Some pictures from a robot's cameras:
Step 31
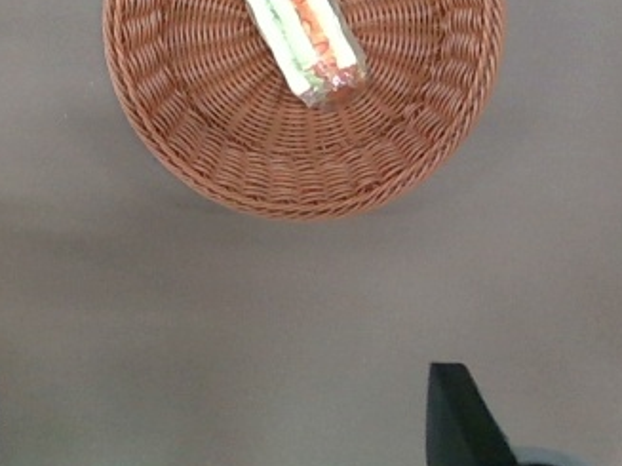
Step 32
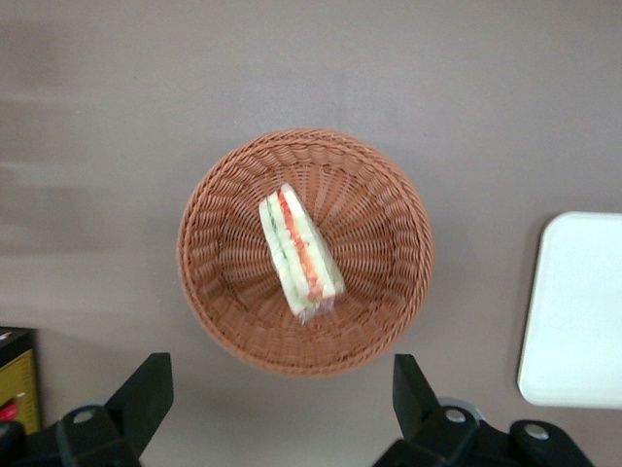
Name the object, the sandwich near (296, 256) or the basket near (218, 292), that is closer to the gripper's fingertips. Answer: the sandwich
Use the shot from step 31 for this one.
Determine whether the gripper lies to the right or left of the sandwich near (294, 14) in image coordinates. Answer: left
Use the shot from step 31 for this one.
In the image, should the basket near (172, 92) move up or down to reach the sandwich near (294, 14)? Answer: up
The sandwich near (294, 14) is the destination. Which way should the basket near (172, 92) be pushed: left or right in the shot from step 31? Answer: right
